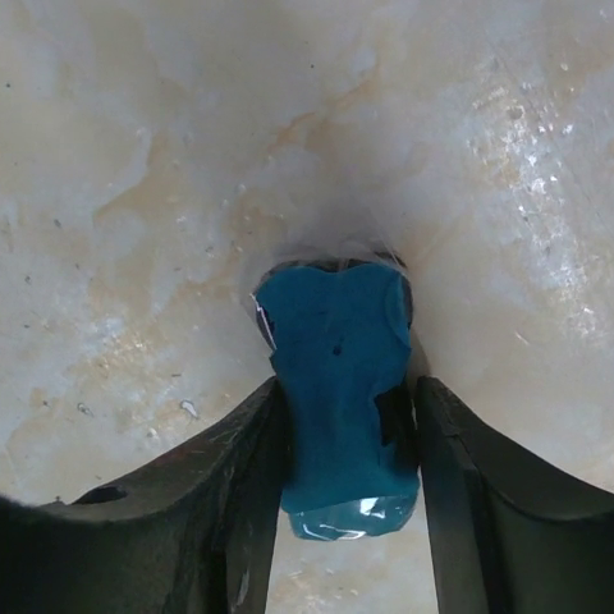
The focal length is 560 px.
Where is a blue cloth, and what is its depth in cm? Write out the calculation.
Pixel: (340, 335)
Opposite edges: (327, 273), (355, 499)
Apparent span = sqrt((355 - 327)^2 + (499 - 273)^2) = 228 px
Real span: about 5.5 cm
Distance from the camera = focal length * real span / apparent span = 560 * 5.5 / 228 = 13.5 cm
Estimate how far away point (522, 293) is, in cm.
14.4
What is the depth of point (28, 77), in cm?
12.6
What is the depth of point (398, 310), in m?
0.13
